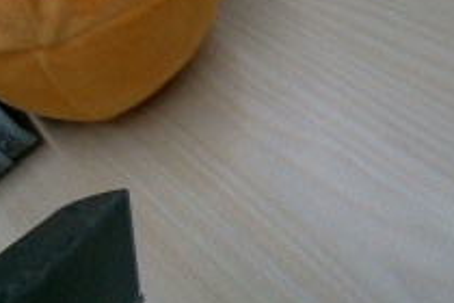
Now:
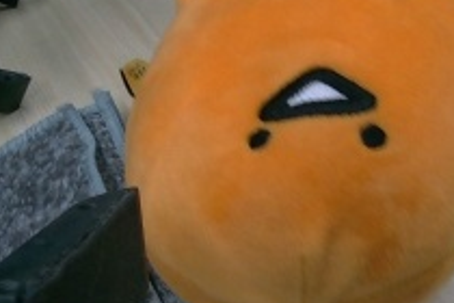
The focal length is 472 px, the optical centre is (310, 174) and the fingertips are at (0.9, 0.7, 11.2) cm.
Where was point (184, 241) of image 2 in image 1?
out of view
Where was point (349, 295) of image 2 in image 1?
[67, 27]
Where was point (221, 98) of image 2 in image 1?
out of view
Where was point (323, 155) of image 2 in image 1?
out of view
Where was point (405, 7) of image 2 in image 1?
out of view
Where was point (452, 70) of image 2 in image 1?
out of view
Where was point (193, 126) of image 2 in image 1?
out of view
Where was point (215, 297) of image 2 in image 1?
out of view
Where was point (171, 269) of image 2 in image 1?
out of view
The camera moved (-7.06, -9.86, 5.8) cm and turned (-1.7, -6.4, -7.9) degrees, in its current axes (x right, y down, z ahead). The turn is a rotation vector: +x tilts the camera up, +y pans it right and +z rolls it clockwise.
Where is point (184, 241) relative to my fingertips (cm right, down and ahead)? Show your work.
In image 1: out of view, so can't triangulate
Depth by eye ≈ 11.7 cm
Right of the camera = (x - centre x) × depth / focal length = (184 - 310) × 11.7 / 472 = -3.1 cm
Down from the camera = (y - centre y) × depth / focal length = (241 - 174) × 11.7 / 472 = 1.7 cm
Offset = (right, down, depth) - fingertips = (-3.1, 1.7, 11.7) - (0.9, 0.7, 11.2) = (-4.0, 1.0, 0.5) cm
Would closing now pinch that exact spot? maybe
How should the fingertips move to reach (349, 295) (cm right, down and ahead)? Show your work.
In image 1: (67, 27)
Lens distortion: small
Without the rotation = (67, 27) rotated by (1.7, 6.4, 7.9) degrees = (150, -9)
Shift in y = -9 - 295 = -304 px
Pixels from centre = -9 - 174 = -183 px
Depth = (focal length × move down - pixels from centre × move ahead) / shift = (472 × (-9.86) - (-183) × 5.8) / (-304) = (-4653.92 - (-1061.4)) / (-304) = -3592.52 / (-304) = 11.8 cm
Right of the camera = (x - centre x) × depth / focal length = (349 - 310) × 11.8 / 472 = 1.0 cm
Down from the camera = (y - centre y) × depth / focal length = (295 - 174) × 11.8 / 472 = 3.0 cm
Offset = (right, down, depth) - fingertips = (1.0, 3.0, 11.8) - (0.9, 0.7, 11.2) = (0.1, 2.3, 0.6) cm
Would closing now pinch that exact spot? no
